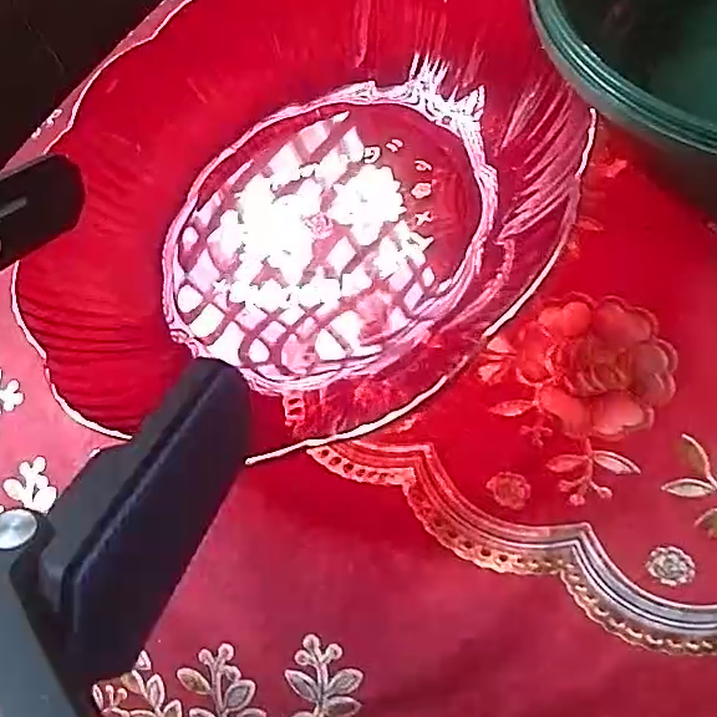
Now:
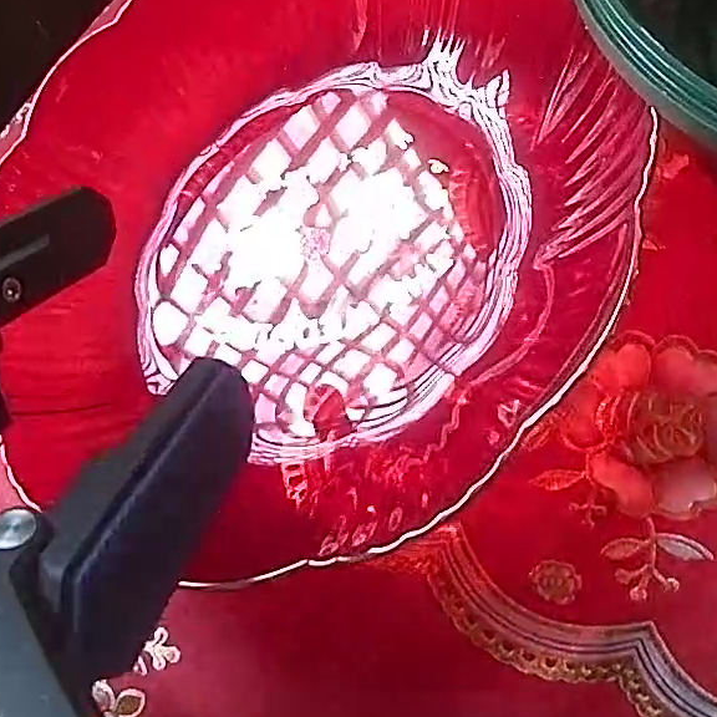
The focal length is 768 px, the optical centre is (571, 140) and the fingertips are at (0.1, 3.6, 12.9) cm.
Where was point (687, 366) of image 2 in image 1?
[620, 319]
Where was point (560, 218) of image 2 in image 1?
[520, 203]
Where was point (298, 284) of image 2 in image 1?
[304, 257]
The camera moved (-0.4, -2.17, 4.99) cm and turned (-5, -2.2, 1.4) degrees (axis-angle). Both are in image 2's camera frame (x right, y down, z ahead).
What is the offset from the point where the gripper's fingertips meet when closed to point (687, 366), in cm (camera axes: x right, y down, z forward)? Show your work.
In image 1: (620, 319)
Lens distortion: small
Corrected for the turn = (620, 319) rotated by (5, 2.2, -1.4) degrees = (652, 248)
Disparity in y = 248 − 366 = -118 px
Pixels from centre = 248 − 140 = 108 px
Depth = (focal length × move down − pixels from centre × move ahead) / disparity = (768 × (-2.17) − 108 × 4.99) / (-118) = (-1666.56 − 538.92) / (-118) = -2205.48 / (-118) = 18.7 cm
Right of the camera ≈ 2.9 cm
Down from the camera ≈ 5.7 cm
Offset = (right, down, depth) − fingertips = (2.9, 5.7, 18.7) − (0.1, 3.6, 12.9) = (2.8, 2.1, 5.8) cm
Between the fingers? no
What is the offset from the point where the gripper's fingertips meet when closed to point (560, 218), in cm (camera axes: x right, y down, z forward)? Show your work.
In image 1: (520, 203)
Lens distortion: small
Corrected for the turn = (520, 203) rotated by (5, 2.2, -1.4) degrees = (550, 137)
Disparity in y = 137 − 218 = -81 px
Pixels from centre = 137 − 140 = -3 px
Depth = (focal length × move down − pixels from centre × move ahead) / disparity = (768 × (-2.17) − (-3) × 4.99) / (-81) = (-1666.56 − (-14.97)) / (-81) = -1651.59 / (-81) = 20.4 cm
Right of the camera = (x − centre x) × depth / focal length = (560 − 571) × 20.4 / 768 = -0.3 cm
Down from the camera = (y − centre y) × depth / focal length = (218 − 140) × 20.4 / 768 = 2.1 cm
Offset = (right, down, depth) − fingertips = (-0.3, 2.1, 20.4) − (0.1, 3.6, 12.9) = (-0.4, -1.5, 7.5) cm
Between the fingers? no
